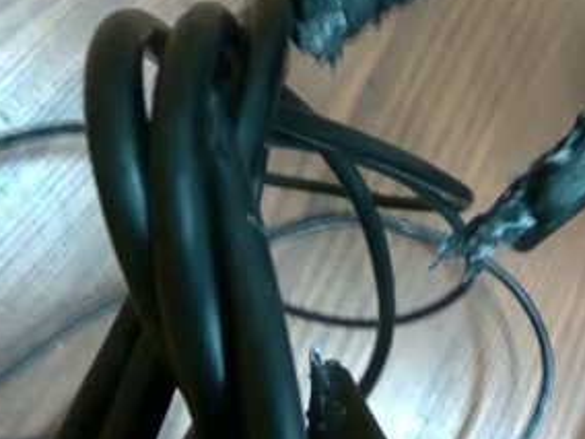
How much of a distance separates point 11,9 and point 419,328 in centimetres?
22.0

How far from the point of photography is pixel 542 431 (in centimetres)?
32.5

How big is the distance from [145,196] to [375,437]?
3.5cm

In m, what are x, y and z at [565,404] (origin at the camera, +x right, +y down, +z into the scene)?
(0.133, 0.089, 0.332)

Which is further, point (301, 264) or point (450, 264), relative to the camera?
point (450, 264)

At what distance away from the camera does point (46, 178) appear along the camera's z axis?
257 millimetres

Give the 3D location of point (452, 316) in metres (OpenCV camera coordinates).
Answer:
(0.074, 0.044, 0.315)

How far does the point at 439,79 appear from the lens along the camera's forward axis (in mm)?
327

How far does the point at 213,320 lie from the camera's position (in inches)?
2.53

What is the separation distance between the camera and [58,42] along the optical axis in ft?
0.866

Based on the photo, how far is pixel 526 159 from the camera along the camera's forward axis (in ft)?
1.115

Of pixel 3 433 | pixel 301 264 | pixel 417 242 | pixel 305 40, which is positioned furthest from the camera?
pixel 417 242

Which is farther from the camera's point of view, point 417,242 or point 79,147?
point 417,242

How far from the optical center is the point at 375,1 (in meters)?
0.098

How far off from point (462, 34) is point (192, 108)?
0.295 m

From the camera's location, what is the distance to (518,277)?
33.0cm

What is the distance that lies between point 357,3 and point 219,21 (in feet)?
0.081

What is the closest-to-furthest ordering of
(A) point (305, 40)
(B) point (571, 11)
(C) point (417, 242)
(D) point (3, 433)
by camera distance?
(A) point (305, 40) < (D) point (3, 433) < (C) point (417, 242) < (B) point (571, 11)

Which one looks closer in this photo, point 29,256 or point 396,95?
point 29,256

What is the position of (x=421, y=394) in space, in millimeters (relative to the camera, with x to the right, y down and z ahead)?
(57, 77, 305)

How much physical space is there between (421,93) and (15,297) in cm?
20.1

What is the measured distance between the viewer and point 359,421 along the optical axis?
76 millimetres
